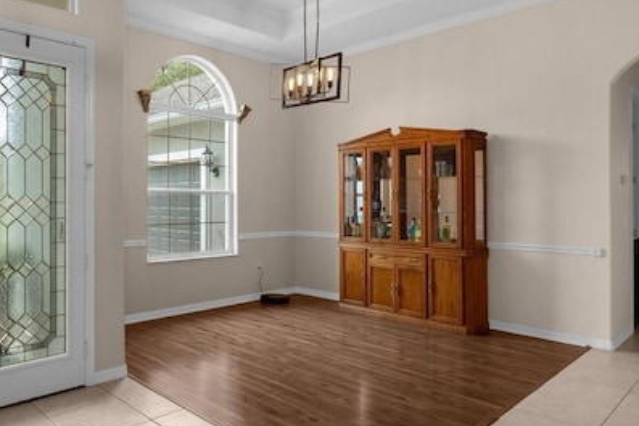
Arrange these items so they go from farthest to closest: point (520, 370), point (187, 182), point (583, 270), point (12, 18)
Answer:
point (187, 182) > point (583, 270) > point (520, 370) > point (12, 18)

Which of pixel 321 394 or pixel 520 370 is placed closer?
pixel 321 394

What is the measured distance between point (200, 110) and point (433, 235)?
306 cm

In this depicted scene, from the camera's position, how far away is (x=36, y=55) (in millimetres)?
3131

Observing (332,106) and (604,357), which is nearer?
(604,357)

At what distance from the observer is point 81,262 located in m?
3.39

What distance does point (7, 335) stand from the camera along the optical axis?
3.08 m

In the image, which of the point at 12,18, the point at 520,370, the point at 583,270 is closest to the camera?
the point at 12,18

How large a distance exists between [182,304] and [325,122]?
304 centimetres

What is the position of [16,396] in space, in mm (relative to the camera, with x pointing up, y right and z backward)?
(-1194, -1961, -3105)

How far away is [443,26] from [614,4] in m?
1.57

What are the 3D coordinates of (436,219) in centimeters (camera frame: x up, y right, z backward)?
(-6, 119, -558)

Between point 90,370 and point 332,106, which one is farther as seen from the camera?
point 332,106

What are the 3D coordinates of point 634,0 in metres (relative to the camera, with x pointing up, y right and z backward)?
(1.80, 2.62, -4.72)

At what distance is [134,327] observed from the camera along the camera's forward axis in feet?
17.0

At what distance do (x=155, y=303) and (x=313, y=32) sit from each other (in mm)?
3649

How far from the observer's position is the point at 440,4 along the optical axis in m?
5.31

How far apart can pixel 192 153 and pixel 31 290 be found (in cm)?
314

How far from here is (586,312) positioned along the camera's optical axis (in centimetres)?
508

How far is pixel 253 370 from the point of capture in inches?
158

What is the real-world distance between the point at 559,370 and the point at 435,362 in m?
0.91

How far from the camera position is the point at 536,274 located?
5.34m

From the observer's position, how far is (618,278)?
516 cm
